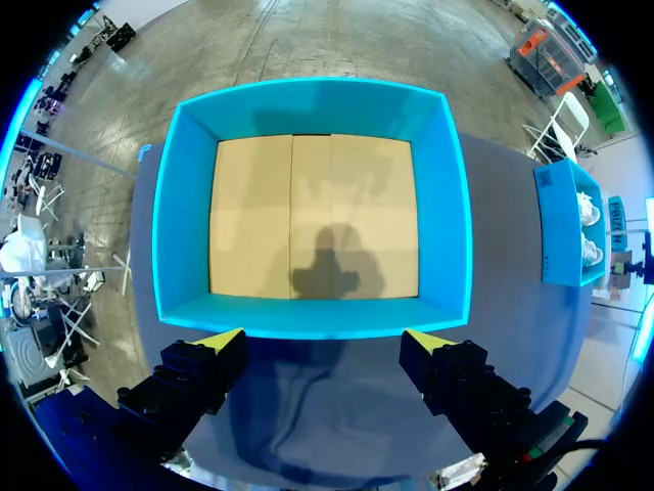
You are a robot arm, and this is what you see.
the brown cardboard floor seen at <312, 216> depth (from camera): 13.3 in
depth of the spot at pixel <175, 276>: 9.4 in
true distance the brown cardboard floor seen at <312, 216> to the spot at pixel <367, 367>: 11.1 in
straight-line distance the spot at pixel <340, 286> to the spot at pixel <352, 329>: 5.2 in
